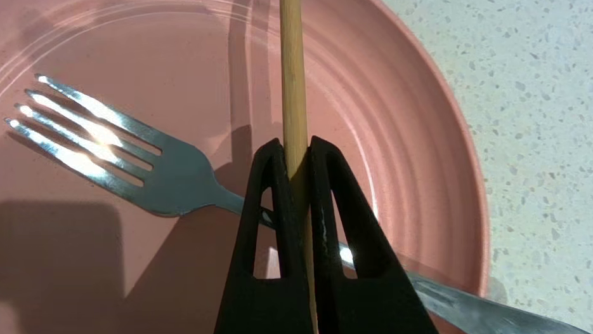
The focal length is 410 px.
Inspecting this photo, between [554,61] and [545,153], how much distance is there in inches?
1.87

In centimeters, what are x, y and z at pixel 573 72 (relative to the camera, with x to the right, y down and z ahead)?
(13.3, -4.6, 21.2)

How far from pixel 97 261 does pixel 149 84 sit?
6.4 centimetres

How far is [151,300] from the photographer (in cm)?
13.2

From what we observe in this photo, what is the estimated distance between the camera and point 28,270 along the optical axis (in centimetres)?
12.2

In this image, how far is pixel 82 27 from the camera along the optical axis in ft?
0.452

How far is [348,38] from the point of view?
6.33 inches

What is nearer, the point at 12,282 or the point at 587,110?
the point at 12,282

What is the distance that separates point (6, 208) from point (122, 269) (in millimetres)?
42

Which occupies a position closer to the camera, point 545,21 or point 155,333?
point 155,333

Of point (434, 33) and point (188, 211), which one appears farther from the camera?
point (434, 33)

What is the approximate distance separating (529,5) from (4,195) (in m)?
0.242

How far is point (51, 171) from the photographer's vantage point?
0.129 meters

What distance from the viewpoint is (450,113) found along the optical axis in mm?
153

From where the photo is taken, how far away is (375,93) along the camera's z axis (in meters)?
0.163

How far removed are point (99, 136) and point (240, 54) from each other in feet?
0.196

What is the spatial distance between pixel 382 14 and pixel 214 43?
6.3 centimetres

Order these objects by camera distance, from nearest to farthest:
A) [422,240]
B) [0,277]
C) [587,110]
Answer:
1. [0,277]
2. [422,240]
3. [587,110]

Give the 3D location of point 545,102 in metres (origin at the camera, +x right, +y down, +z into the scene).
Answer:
(0.116, -0.030, 0.204)

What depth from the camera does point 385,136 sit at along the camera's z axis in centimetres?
16.4

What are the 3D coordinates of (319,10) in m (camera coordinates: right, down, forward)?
(0.008, -0.060, 0.159)

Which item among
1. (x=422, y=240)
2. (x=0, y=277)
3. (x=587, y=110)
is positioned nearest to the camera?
(x=0, y=277)

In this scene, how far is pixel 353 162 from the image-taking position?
16.1 centimetres
